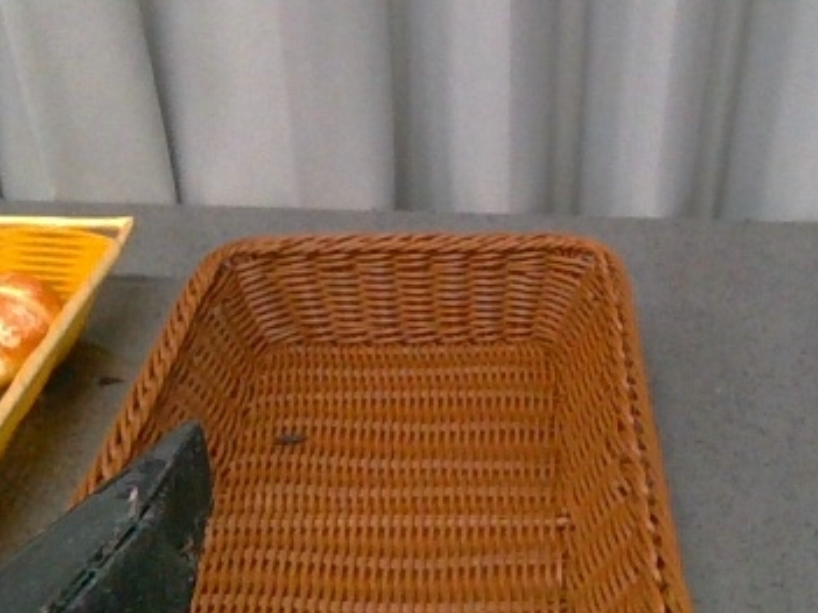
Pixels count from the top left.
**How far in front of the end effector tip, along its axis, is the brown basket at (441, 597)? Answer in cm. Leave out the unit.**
19.2

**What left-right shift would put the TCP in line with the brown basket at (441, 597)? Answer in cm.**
3.3 to the left

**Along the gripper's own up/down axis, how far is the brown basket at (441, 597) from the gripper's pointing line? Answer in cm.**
26.4 down

